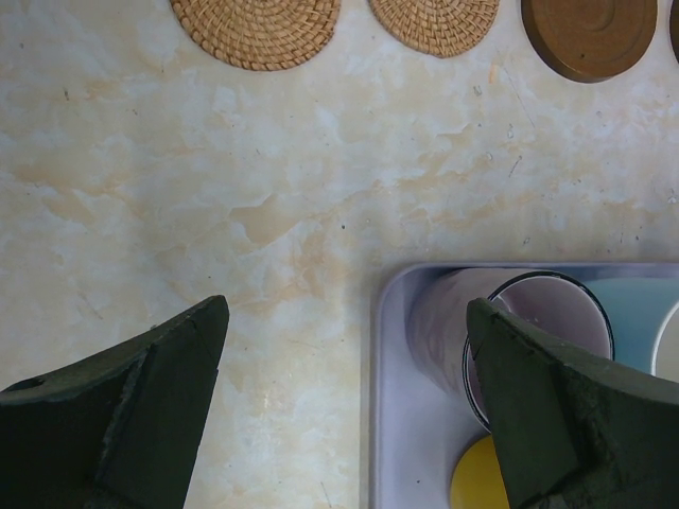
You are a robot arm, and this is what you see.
the brown coaster at 590,39 left-right relation to gripper = right
the tray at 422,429 left/right of gripper = right
forward gap from fingertips along the gripper's pointing direction to the brown coaster at 590,39 = 9 inches
